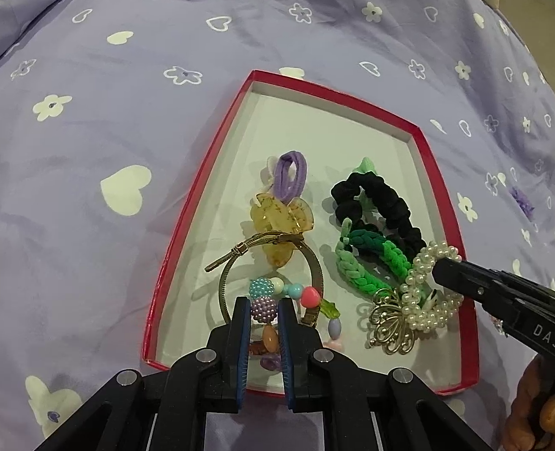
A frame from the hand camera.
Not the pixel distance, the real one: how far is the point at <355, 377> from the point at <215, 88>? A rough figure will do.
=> Approx. 27 centimetres
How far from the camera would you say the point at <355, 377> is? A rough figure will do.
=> Approx. 7 centimetres
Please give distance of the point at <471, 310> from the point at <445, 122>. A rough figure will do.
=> Approx. 36 centimetres
